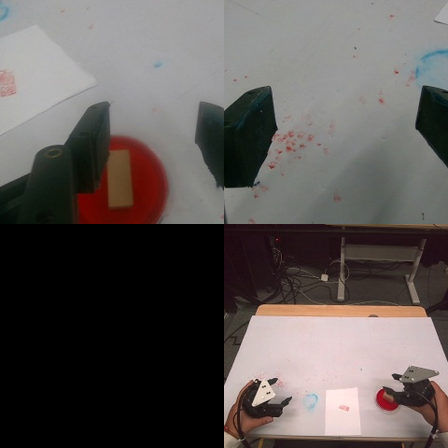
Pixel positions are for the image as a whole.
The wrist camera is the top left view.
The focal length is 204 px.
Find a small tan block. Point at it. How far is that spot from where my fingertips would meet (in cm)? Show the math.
Where the fingertips would meet: pixel (154, 123), depth ≈ 11.2 cm
Small tan block: pixel (120, 178), depth ≈ 13.2 cm
Forward = object depth - fingertip depth = 13.2 - 11.2 = 2.0 cm
Right of the fingertips ≈ -2.0 cm
Down from the fingertips ≈ 3.7 cm
Distance = √(forward² + right² + down²) = √(2.0² + (-2.0)² + 3.7²) = 4.7 cm
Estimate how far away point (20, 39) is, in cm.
22.0
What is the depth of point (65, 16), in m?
0.248
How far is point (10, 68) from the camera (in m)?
0.199
